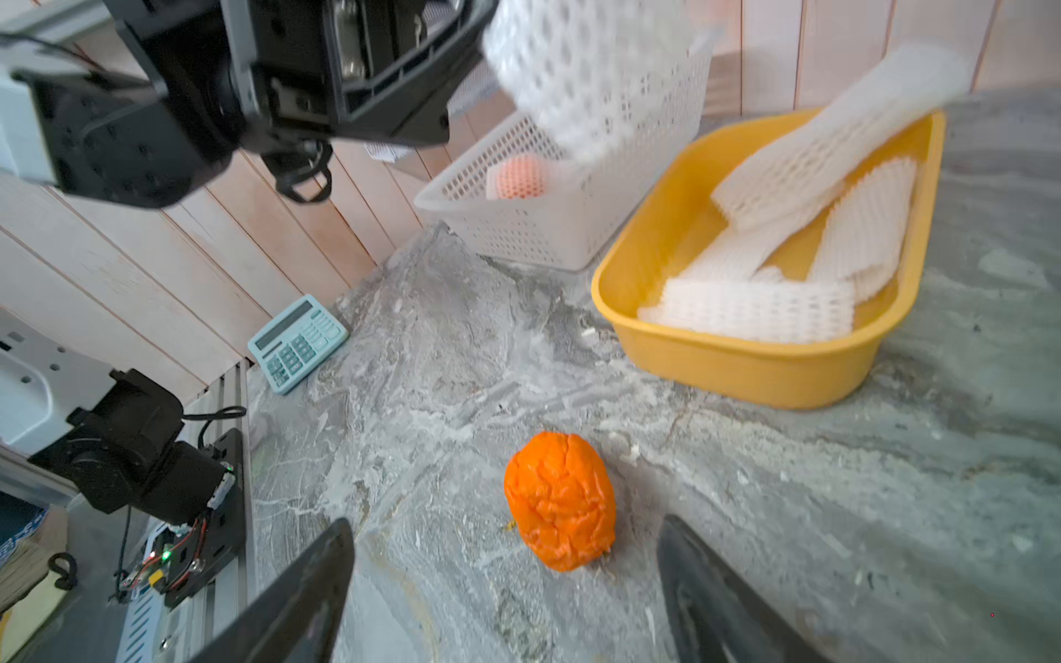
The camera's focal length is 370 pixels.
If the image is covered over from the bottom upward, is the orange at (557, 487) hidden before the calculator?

Yes.

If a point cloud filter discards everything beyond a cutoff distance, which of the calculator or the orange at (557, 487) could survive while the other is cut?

The orange.

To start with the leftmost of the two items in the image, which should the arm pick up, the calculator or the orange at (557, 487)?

The calculator.

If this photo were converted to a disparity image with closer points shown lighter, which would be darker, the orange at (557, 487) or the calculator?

The calculator.

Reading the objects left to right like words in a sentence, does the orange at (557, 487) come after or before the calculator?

After.

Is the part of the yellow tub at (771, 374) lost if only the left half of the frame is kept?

Yes.

